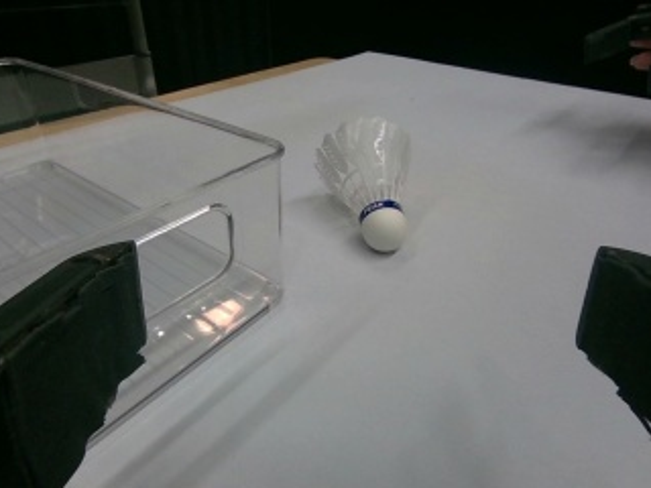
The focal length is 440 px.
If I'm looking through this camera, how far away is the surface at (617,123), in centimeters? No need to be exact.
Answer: 46cm
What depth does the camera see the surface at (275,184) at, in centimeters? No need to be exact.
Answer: 18cm
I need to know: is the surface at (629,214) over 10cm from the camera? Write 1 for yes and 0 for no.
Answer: 1
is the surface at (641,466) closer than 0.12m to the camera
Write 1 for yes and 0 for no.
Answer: 0
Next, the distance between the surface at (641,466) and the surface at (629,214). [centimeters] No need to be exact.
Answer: 20cm
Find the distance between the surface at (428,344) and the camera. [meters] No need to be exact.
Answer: 0.20m
